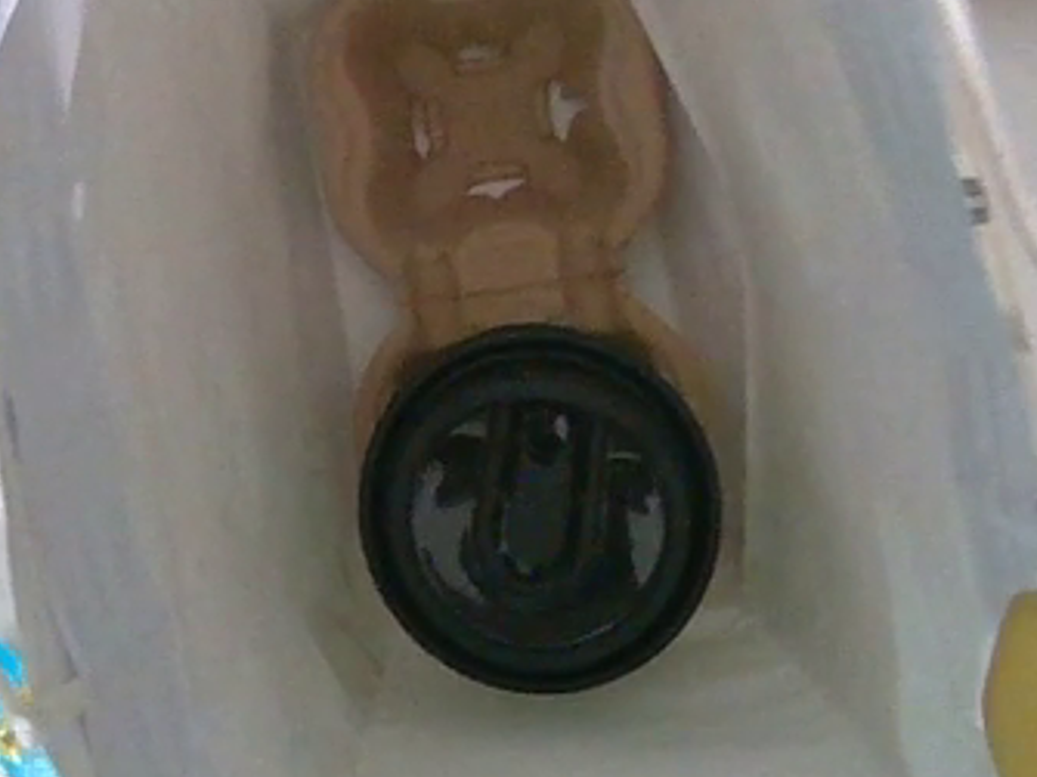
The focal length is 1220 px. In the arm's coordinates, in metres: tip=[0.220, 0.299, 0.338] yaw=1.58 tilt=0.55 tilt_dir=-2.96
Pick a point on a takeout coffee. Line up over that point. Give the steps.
Takeout coffee: pixel (537, 506)
Going straight down, the gripper lands at: (475, 414)
Offset right in the picture ≈ 0.015 m
Offset up in the picture ≈ -0.021 m
Picture right, in the arm's axes = (cos(yaw), sin(yaw)) = (cos(1.58), sin(1.58)) = (-0.009, 1.000)
Picture up, in the arm's axes = (-sin(yaw), cos(yaw)) = (-1.000, -0.009)
Move = offset right * picture right + offset up * picture up = 0.015 * (-0.009, 1.000) + (-0.021) * (-1.000, -0.009) = (0.021, 0.015) m
New position = tip + move = (0.220, 0.299) + (0.021, 0.015) = (0.241, 0.314) m
Length of the move = sqrt(0.021^2 + 0.015^2) = 0.026 m
Already lined up (within 0.02 m)? 0.026 >= 0.02, so no
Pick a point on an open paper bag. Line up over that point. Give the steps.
Open paper bag: pixel (165, 397)
Going straight down, the gripper lands at: (475, 414)
Offset right in the picture ≈ -0.055 m
Offset up in the picture ≈ 0.010 m
Picture right, in the arm's axes = (cos(yaw), sin(yaw)) = (cos(1.58), sin(1.58)) = (-0.009, 1.000)
Picture up, in the arm's axes = (-sin(yaw), cos(yaw)) = (-1.000, -0.009)
Move = offset right * picture right + offset up * picture up = -0.055 * (-0.009, 1.000) + 0.010 * (-1.000, -0.009) = (-0.010, -0.055) m
New position = tip + move = (0.220, 0.299) + (-0.010, -0.055) = (0.210, 0.244) m
Length of the move = sqrt((-0.010)^2 + (-0.055)^2) = 0.056 m
Already lined up (within 0.02 m)? 0.056 >= 0.02, so no
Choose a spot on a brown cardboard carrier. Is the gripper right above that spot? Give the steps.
Brown cardboard carrier: pixel (478, 119)
Going straight down, the gripper lands at: (475, 414)
Offset right in the picture ≈ -0.002 m
Offset up in the picture ≈ 0.090 m
Picture right, in the arm's axes = (cos(yaw), sin(yaw)) = (cos(1.58), sin(1.58)) = (-0.009, 1.000)
Picture up, in the arm's axes = (-sin(yaw), cos(yaw)) = (-1.000, -0.009)
Move = offset right * picture right + offset up * picture up = -0.002 * (-0.009, 1.000) + 0.090 * (-1.000, -0.009) = (-0.090, -0.003) m
New position = tip + move = (0.220, 0.299) + (-0.090, -0.003) = (0.130, 0.296) m
Length of the move = sqrt((-0.090)^2 + (-0.003)^2) = 0.090 m
Lined up (within 0.02 m)? 0.090 >= 0.02, so no
